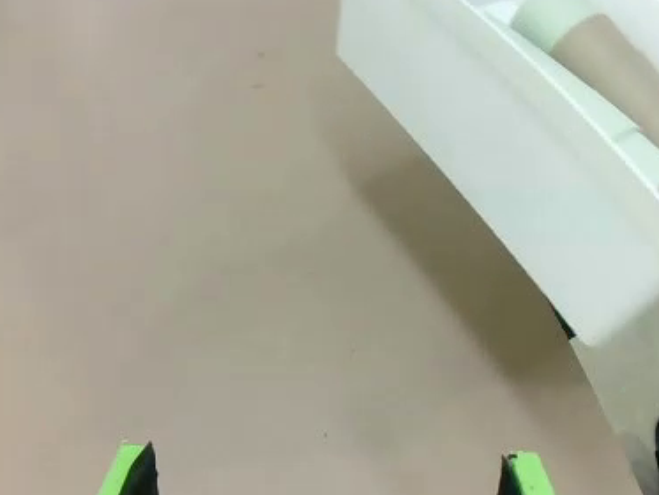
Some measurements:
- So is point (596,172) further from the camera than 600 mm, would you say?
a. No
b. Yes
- a.
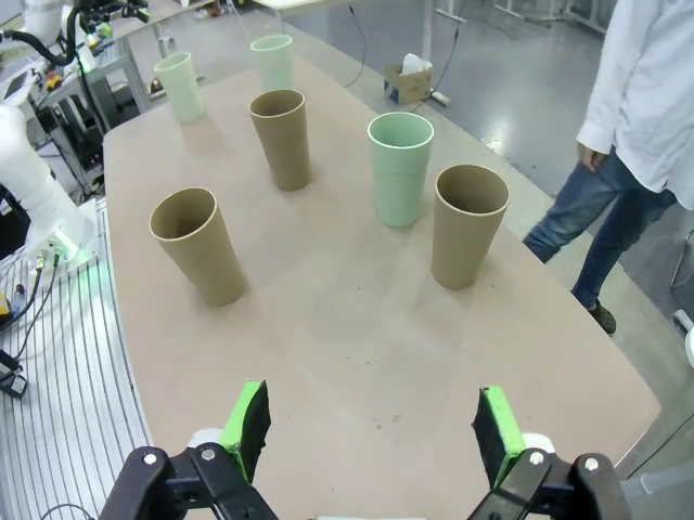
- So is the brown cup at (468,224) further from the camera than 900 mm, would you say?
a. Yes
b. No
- b.
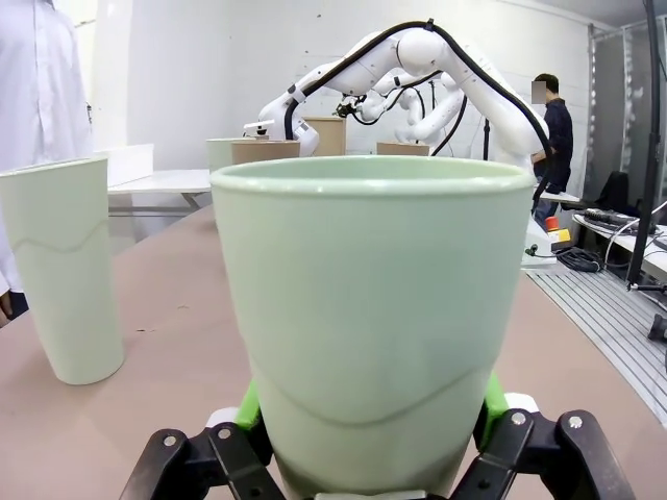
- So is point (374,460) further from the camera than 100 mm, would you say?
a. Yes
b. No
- b.
